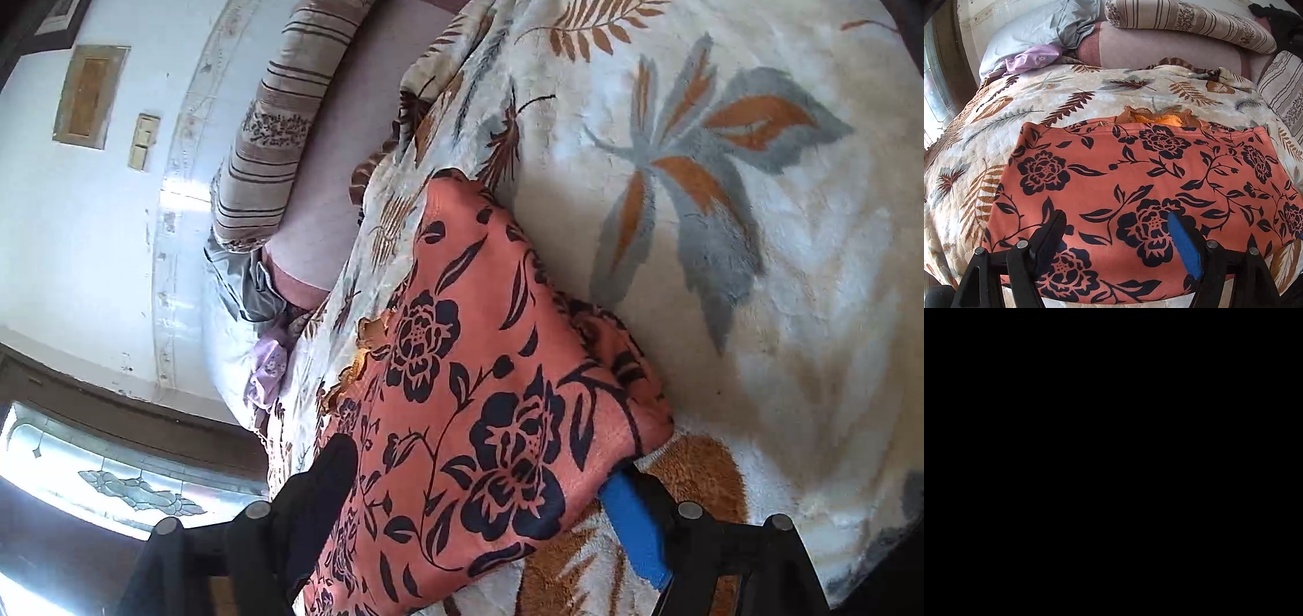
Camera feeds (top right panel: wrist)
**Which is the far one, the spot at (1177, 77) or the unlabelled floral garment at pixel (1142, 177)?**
the spot at (1177, 77)

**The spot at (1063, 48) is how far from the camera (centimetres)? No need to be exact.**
approx. 54 cm

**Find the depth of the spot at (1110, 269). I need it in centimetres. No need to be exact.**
approx. 11 cm

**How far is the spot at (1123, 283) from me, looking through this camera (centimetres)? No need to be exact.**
approx. 10 cm

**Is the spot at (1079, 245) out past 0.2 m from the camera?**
no

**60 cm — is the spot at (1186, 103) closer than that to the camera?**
yes

